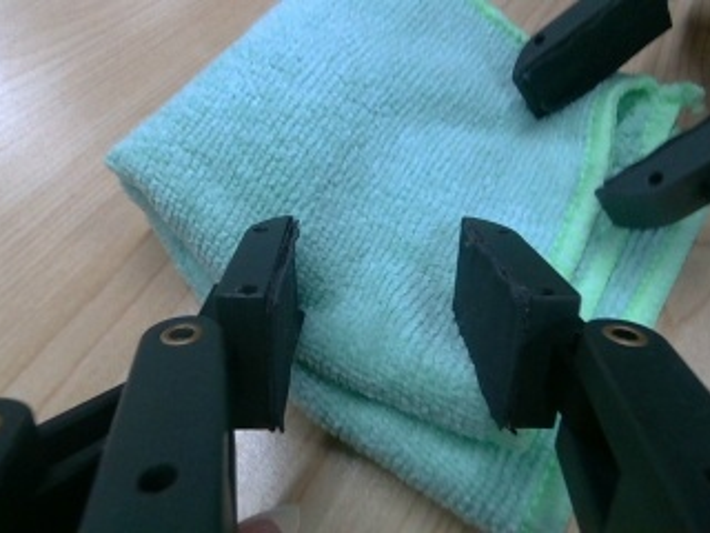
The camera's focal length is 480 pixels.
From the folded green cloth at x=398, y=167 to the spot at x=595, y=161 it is 2.0 inches.
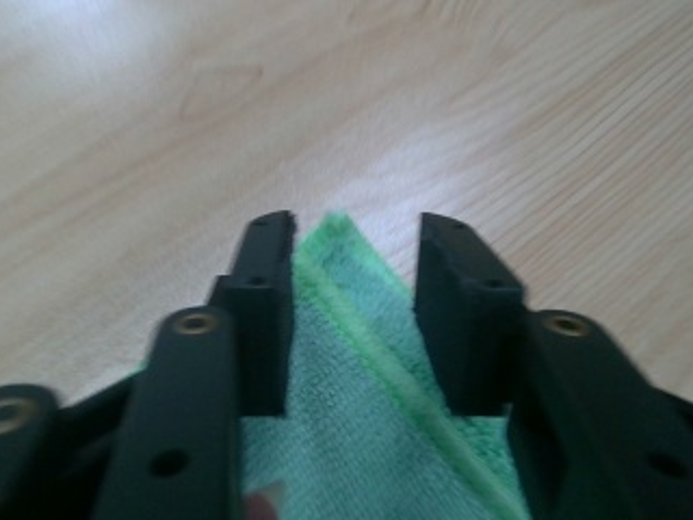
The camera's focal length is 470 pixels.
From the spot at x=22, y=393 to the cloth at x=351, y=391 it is 2.3 inches.
